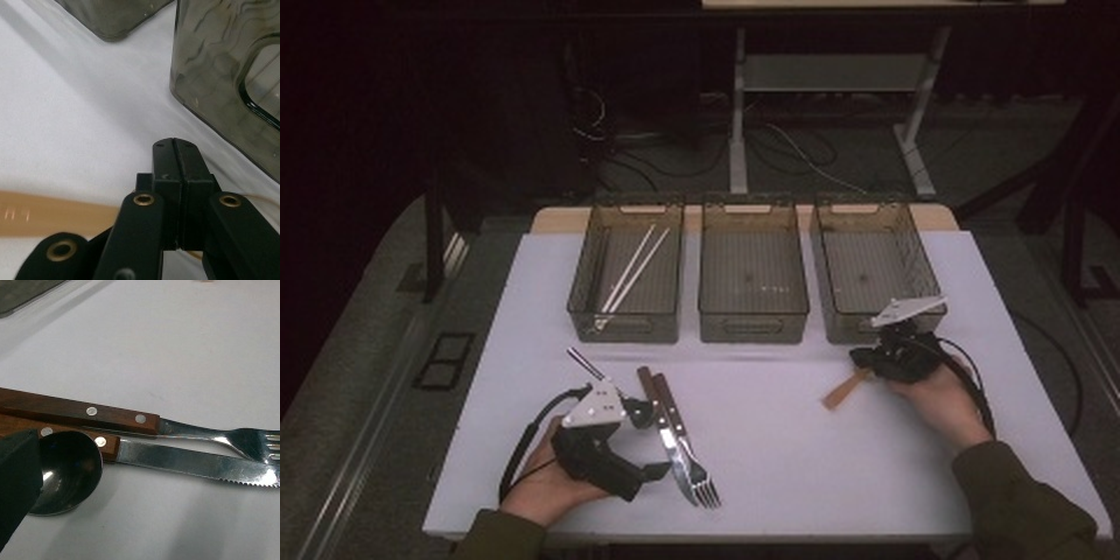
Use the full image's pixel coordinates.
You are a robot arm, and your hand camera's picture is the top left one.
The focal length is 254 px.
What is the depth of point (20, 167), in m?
0.114
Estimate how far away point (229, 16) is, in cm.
7.2
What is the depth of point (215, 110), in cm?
10.7
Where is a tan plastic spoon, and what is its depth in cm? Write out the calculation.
Position in the image: (18, 212)
Opposite edges: (20, 191), (21, 236)
Apparent span = sqrt((21 - 20)^2 + (236 - 191)^2) = 45 px
Physical span ≈ 1.9 cm
Distance from the camera = focal length * physical span / apparent span = 254 * 1.9 / 45 = 10.7 cm
